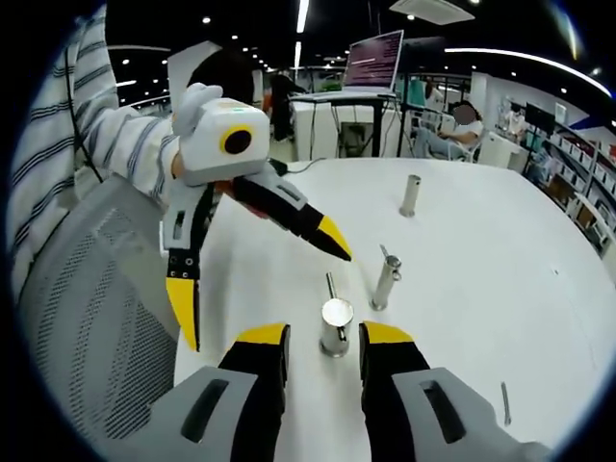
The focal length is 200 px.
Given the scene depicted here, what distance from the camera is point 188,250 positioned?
0.119 m

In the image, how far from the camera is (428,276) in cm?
20.8

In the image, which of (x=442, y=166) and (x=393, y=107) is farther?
(x=393, y=107)

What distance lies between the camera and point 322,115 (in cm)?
158.4

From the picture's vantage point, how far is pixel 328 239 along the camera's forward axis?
0.191 m

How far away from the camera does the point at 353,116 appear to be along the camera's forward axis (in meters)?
1.700

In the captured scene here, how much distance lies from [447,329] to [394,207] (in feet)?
0.702

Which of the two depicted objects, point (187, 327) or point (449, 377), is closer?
point (449, 377)

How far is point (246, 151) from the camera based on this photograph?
0.146 meters

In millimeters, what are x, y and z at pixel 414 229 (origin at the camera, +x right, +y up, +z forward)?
(140, 5, 273)

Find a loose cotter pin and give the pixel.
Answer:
(505, 402)

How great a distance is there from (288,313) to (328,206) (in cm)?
19.0

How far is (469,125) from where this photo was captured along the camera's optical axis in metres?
1.405

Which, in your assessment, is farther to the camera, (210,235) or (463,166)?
(463,166)

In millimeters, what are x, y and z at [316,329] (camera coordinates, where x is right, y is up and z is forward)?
(-2, -87, 169)

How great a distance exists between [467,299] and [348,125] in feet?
7.487

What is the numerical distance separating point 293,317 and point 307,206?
10.7 centimetres

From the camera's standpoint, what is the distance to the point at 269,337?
0.086 m
